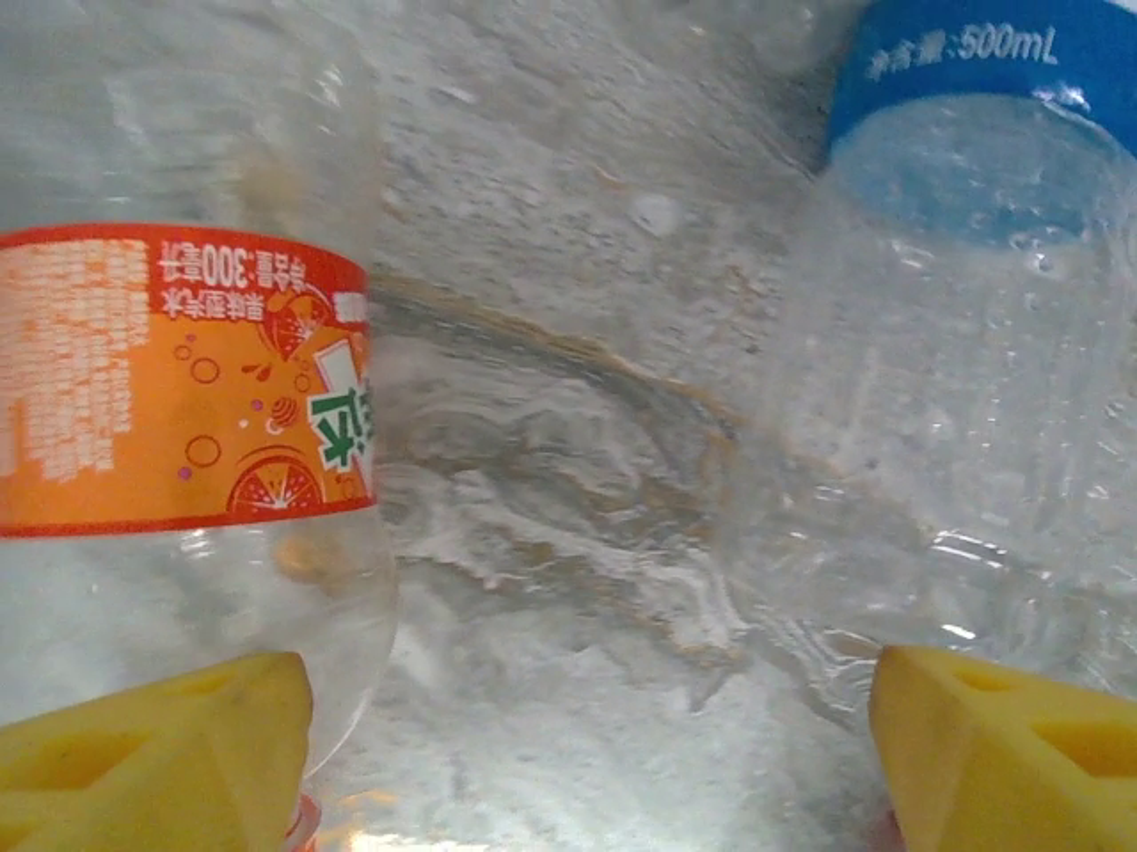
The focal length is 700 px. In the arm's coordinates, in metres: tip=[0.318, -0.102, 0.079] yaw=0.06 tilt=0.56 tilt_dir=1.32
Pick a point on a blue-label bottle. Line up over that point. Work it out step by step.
Blue-label bottle: at (960, 320)
Going straight down, the gripper lands at: (533, 609)
Gap right in the picture ≈ 0.108 m
Gap up in the picture ≈ 0.070 m
Picture right, in the arm's axes = (cos(yaw), sin(yaw)) = (cos(0.06), sin(0.06)) = (0.998, 0.060)
Picture up, in the arm's axes = (-sin(yaw), cos(yaw)) = (-0.060, 0.998)
Move = gap right × picture right + gap up × picture up = 0.108 × (0.998, 0.060) + 0.070 × (-0.060, 0.998) = (0.104, 0.076) m
New position = tip + move = (0.318, -0.102) + (0.104, 0.076) = (0.422, -0.026) m
Length of the move = √(0.104² + 0.076²) = 0.129 m
Lined up before the move (within 0.02 m)? 0.129 ≥ 0.02, so no
